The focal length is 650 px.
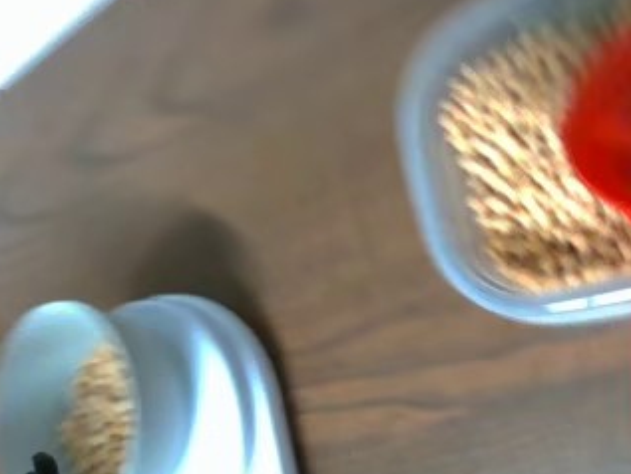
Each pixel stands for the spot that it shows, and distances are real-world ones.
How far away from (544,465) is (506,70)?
0.166 meters

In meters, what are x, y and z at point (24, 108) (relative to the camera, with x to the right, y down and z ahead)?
(-0.232, -0.103, 0.547)

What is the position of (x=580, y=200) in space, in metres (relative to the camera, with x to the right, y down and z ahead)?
(0.097, -0.014, 0.229)

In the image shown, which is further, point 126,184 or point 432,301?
point 126,184

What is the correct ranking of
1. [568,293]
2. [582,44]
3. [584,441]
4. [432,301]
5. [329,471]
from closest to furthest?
[568,293] → [582,44] → [584,441] → [432,301] → [329,471]

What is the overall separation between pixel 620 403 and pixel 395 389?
106 mm

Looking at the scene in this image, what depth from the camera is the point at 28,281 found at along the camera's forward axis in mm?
516

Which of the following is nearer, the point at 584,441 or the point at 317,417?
the point at 584,441

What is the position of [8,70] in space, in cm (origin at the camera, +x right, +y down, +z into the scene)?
(-24.9, -13.5, 55.9)

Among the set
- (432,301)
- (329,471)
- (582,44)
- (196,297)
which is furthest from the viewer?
(196,297)

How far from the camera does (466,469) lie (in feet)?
0.943

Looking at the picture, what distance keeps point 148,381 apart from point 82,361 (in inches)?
3.56

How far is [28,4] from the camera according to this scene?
49.5cm

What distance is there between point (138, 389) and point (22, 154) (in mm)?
311

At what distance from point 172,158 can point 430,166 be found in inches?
9.42

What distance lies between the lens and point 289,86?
382mm

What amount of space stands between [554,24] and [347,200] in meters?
0.147

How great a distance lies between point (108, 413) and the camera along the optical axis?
1.193ft

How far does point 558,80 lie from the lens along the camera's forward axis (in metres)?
0.232

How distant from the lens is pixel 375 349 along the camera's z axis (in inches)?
12.78

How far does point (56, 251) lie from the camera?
497 millimetres

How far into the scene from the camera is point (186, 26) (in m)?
0.443

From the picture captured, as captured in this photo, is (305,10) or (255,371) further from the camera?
(305,10)
